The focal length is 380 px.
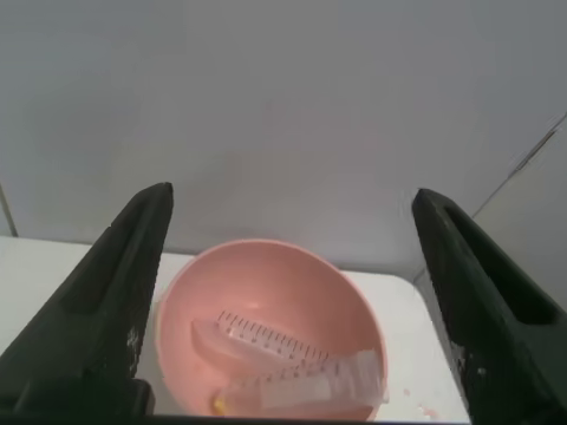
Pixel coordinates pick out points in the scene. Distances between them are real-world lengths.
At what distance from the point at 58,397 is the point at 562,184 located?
0.40m

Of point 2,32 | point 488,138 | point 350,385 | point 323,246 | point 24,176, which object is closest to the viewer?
point 2,32

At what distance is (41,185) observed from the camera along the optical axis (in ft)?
0.92

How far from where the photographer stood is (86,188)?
0.942 feet

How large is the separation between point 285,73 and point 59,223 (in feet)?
0.73

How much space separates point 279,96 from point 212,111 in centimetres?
4.6

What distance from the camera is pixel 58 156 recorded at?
0.26 metres

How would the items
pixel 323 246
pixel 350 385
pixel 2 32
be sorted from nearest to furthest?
pixel 2 32
pixel 350 385
pixel 323 246

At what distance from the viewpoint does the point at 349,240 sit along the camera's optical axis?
1.206ft

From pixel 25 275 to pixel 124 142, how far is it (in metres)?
0.14

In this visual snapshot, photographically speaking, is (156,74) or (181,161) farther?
(181,161)

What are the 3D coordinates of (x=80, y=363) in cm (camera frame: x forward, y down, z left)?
(6.3, 2.6, 3.5)

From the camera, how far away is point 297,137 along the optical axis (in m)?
0.28

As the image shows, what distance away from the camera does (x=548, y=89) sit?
27.1cm

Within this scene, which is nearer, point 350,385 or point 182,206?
point 350,385

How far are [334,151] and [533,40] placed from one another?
5.43 inches

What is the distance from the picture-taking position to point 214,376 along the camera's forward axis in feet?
0.87

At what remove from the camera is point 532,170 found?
32.5 centimetres

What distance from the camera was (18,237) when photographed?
1.035ft

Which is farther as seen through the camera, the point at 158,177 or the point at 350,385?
the point at 158,177

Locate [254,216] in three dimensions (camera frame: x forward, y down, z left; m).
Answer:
(0.330, 0.004, 0.025)

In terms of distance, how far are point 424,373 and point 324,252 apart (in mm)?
137

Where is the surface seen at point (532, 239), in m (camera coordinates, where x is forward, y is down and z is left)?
(0.394, 0.026, -0.247)
